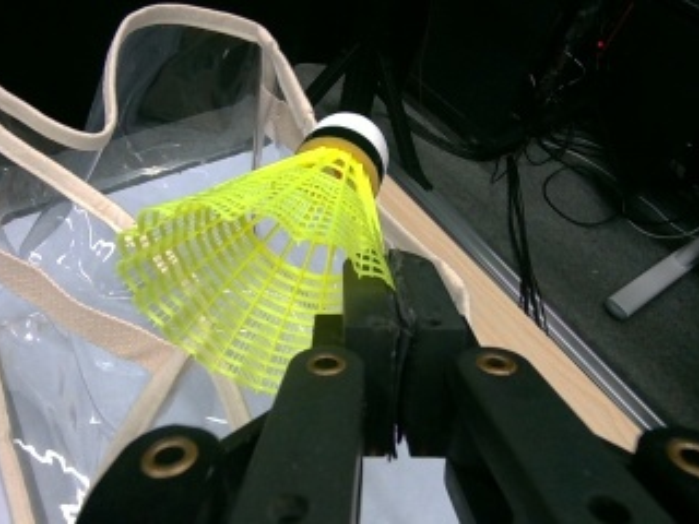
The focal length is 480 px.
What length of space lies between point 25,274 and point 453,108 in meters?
1.583

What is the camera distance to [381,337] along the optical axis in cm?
7.9

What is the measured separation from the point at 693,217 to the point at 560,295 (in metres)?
0.682

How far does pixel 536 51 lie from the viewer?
4.503 feet

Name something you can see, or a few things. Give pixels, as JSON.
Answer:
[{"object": "clear bag", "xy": [46, 219]}, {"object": "shuttlecock", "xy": [258, 271]}]

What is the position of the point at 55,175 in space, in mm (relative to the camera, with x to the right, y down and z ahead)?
(-130, -38, 208)

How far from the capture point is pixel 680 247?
1.513 meters

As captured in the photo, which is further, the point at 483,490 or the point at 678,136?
the point at 678,136

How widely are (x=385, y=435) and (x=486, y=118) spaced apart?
1.636 metres

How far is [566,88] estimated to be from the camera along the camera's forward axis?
1695 millimetres

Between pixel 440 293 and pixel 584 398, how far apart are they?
0.398 m

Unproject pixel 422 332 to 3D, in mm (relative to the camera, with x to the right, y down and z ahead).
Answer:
(12, 12, 78)

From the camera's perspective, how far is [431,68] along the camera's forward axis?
1.597 m

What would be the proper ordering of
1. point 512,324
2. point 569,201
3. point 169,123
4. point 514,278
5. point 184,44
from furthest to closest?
point 569,201, point 514,278, point 512,324, point 169,123, point 184,44

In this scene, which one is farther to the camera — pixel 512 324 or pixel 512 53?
pixel 512 53

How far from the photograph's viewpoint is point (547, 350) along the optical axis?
1.466 feet

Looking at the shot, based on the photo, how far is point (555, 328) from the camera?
1230 mm

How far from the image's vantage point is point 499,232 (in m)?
1.431
